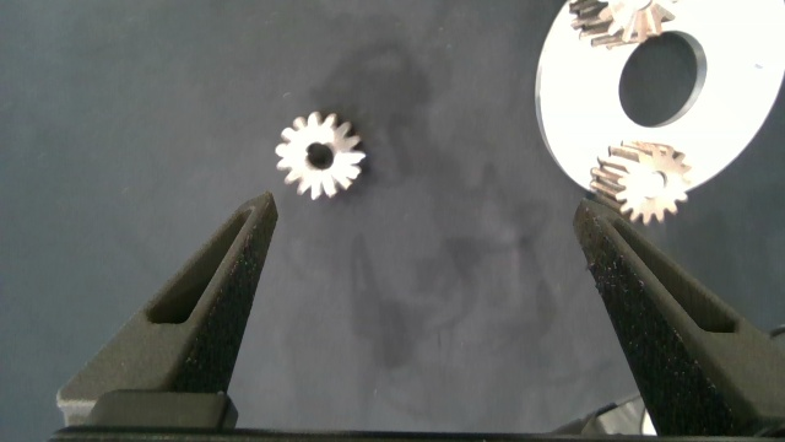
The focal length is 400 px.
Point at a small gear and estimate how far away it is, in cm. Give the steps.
Location: (320, 157)
Edge pixels: (299, 118), (338, 188)
Size in pixels = sqrt((338 - 299)^2 + (188 - 118)^2) = 80 px
Real size: about 4.0 cm
Depth = focal length * real size / size in pixels = 400 * 4.0 / 80 = 20.0 cm
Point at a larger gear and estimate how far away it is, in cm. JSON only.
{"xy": [617, 22], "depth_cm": 18.0}
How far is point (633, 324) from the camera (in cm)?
9.3
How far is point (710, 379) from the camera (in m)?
0.07
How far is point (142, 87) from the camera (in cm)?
20.8
